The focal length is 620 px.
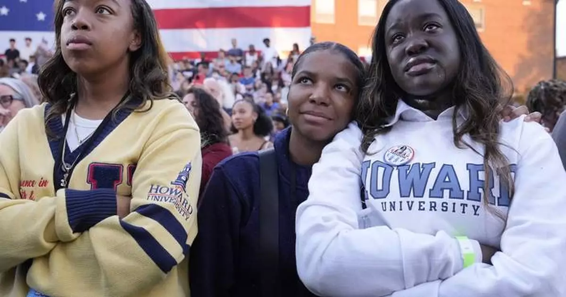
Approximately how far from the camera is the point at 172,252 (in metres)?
1.84

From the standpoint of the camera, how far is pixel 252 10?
6.89m

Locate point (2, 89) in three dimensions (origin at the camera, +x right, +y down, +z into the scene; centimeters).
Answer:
(-169, -36, 373)

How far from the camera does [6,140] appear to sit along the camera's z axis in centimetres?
210

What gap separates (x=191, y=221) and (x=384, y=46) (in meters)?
0.90

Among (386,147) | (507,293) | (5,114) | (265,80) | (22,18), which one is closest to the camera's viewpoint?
(507,293)

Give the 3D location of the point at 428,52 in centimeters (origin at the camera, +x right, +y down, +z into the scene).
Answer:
(46, -30, 196)

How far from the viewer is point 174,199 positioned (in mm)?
1913

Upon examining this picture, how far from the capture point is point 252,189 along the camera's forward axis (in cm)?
216

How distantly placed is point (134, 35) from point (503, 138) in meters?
1.30

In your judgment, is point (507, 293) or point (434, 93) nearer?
point (507, 293)

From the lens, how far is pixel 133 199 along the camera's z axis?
1897 mm

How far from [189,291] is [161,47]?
2.97 feet

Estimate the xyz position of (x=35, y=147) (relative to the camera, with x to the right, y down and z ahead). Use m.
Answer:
(-0.83, 0.00, 2.07)

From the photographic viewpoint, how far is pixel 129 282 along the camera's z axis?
178 cm

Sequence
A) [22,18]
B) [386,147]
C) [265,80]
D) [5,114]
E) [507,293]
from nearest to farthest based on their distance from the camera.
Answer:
[507,293] → [386,147] → [5,114] → [22,18] → [265,80]

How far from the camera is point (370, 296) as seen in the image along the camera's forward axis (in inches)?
67.4

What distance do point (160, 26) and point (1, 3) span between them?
1.87 metres

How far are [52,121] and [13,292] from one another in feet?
1.94

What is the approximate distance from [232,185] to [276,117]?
573 centimetres

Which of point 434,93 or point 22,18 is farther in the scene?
point 22,18

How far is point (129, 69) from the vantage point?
2.26 m

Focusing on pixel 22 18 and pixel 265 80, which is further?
pixel 265 80
